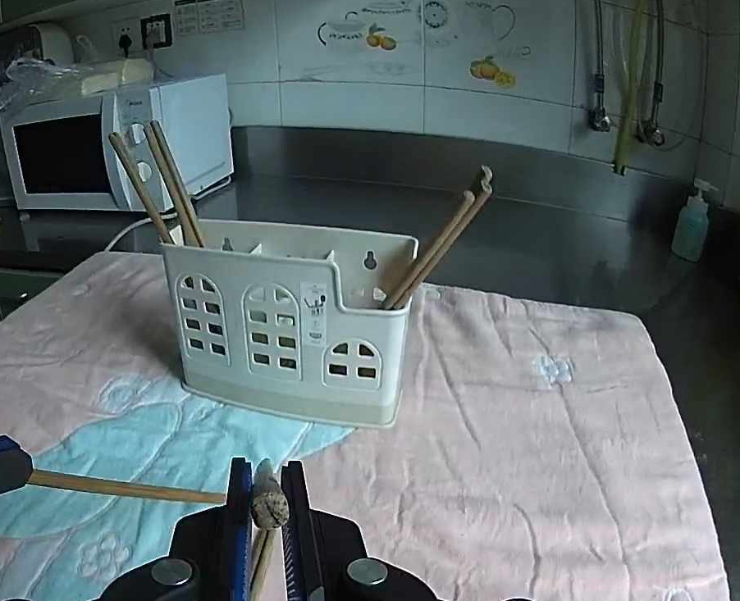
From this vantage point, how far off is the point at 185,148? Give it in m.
0.911 m
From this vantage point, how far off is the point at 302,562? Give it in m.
0.074 m
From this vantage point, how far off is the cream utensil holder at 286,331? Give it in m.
0.376 m
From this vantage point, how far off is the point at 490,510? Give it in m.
0.333 m
